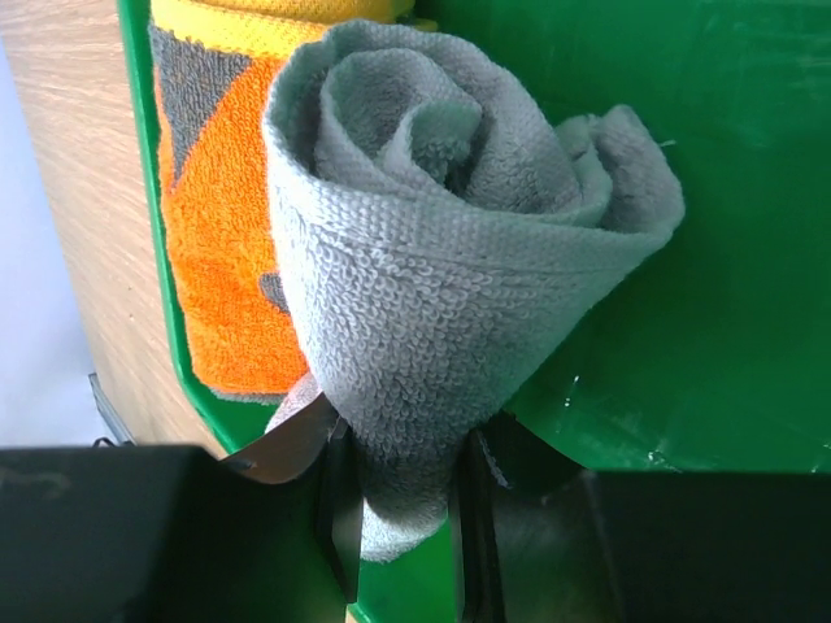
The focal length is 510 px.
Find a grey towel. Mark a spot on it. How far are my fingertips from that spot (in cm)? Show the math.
Where the fingertips would meet: at (407, 372), depth ≈ 14.9 cm
Grey towel: at (451, 230), depth ≈ 6.9 cm
Forward = object depth - fingertip depth = 6.9 - 14.9 = -8.0 cm
Right of the fingertips ≈ 0.7 cm
Down from the fingertips ≈ -2.9 cm
Distance = sqrt(forward^2 + right^2 + down^2) = sqrt((-8.0)^2 + 0.7^2 + (-2.9)^2) = 8.5 cm
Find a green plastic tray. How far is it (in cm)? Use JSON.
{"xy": [696, 370], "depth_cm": 11.8}
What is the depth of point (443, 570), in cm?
16.3
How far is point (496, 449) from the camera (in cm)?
8.4
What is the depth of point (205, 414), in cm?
21.8
